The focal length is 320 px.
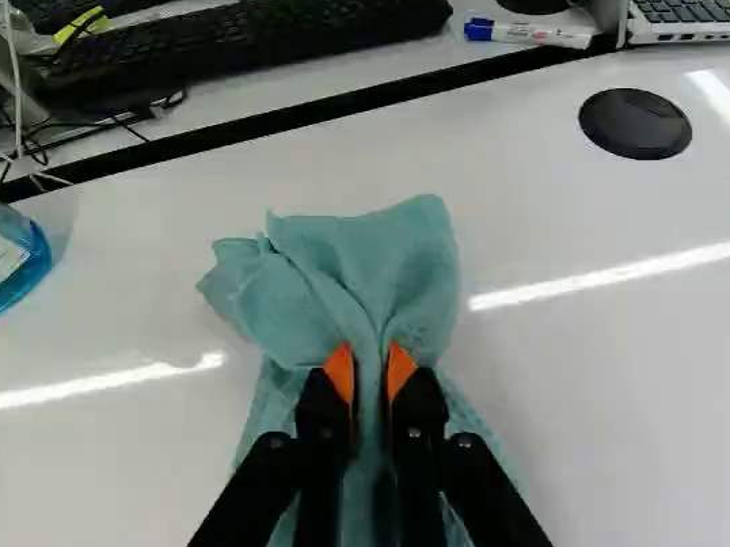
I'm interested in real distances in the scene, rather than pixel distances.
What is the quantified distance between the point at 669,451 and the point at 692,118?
282 millimetres

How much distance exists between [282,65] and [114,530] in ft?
1.417

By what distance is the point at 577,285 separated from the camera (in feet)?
0.724

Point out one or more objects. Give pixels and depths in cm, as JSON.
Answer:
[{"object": "keyboard", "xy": [262, 41], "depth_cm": 35.3}, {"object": "marker", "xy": [528, 31], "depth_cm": 33.4}, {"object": "green towel", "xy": [362, 272], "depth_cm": 17.3}]

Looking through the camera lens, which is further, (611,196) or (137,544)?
(611,196)

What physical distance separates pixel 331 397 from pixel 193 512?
140mm

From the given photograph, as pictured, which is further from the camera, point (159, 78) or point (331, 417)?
point (159, 78)

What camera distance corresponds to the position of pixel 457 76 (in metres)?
0.345

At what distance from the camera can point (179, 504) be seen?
0.593ft

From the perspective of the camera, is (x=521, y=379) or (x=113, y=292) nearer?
(x=521, y=379)

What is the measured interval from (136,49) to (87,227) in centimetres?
20.9

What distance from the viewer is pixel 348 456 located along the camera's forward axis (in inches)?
4.59

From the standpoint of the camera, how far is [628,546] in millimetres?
148

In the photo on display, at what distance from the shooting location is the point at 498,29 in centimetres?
34.2

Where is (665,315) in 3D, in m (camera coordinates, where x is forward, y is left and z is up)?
(0.204, -0.195, -0.027)

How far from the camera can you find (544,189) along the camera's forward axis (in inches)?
10.36

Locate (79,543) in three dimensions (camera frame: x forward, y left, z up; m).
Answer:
(0.175, 0.172, -0.161)

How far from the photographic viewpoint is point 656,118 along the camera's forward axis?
0.932 feet
